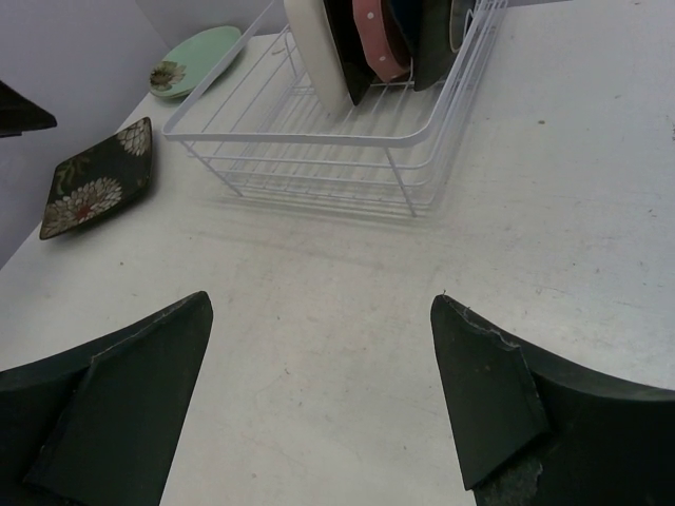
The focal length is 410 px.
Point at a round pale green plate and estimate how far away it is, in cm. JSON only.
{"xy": [191, 60], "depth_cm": 78.4}
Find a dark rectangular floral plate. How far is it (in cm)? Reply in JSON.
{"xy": [109, 174], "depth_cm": 66.2}
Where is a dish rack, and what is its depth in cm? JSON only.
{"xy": [235, 118], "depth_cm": 63.4}
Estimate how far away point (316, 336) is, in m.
0.384
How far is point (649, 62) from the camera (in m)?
0.419
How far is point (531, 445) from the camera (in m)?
0.078
